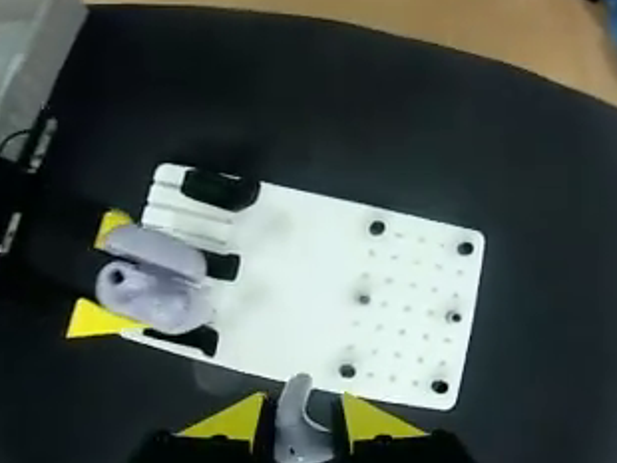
Checking: how far is point column 580, row 275 from my camera right now?
1. 13.8 inches
2. 3.6 inches
3. 26.8 inches
4. 7.1 inches
1

Depth of point column 219, row 384 from the viewer?
1. 12.9 inches
2. 21.4 inches
3. 59.4 inches
4. 35.7 inches
1

From this vantage point, how far off is point column 556, row 382?
1. 1.3 inches
2. 13.0 inches
3. 6.1 inches
4. 2.8 inches
2

